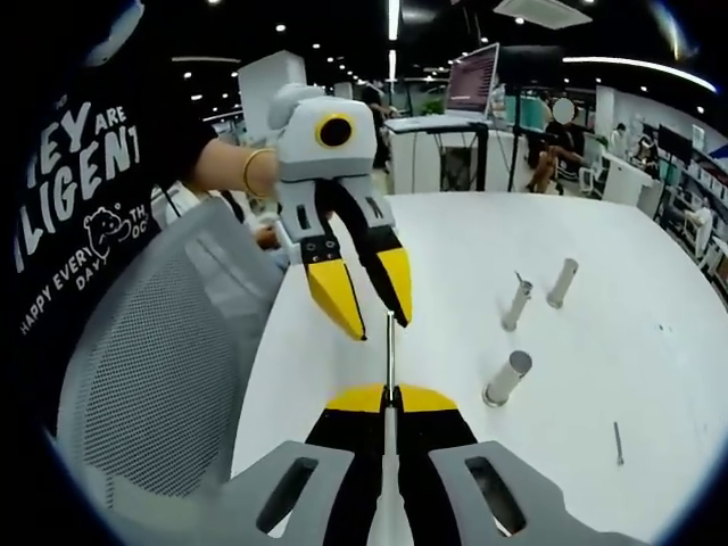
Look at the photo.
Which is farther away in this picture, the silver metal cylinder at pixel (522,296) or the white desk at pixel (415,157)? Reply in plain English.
the white desk
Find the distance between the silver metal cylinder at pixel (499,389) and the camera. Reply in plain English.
160 mm from the camera.
